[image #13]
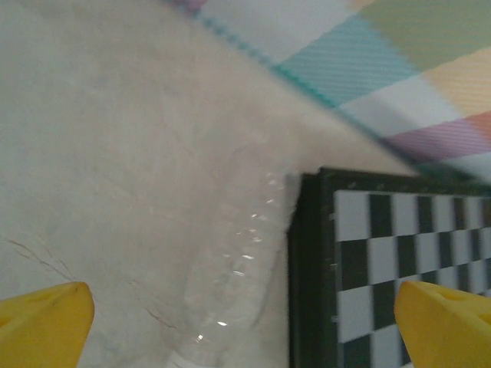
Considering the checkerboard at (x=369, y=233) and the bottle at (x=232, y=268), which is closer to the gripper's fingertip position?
the bottle
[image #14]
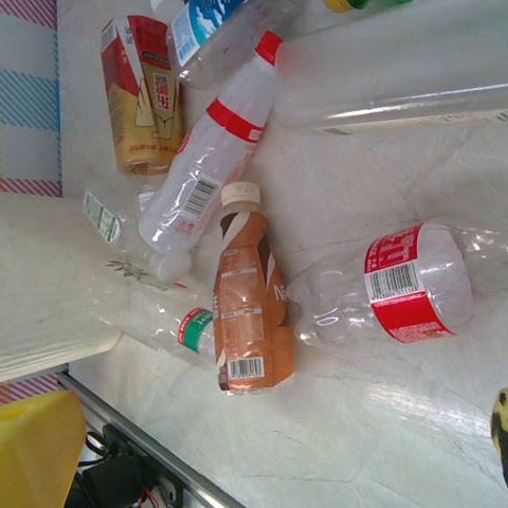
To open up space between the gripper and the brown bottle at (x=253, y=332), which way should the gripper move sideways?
right
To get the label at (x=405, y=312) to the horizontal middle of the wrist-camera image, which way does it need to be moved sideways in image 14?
left
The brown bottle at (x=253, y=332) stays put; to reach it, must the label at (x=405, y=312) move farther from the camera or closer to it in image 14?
farther
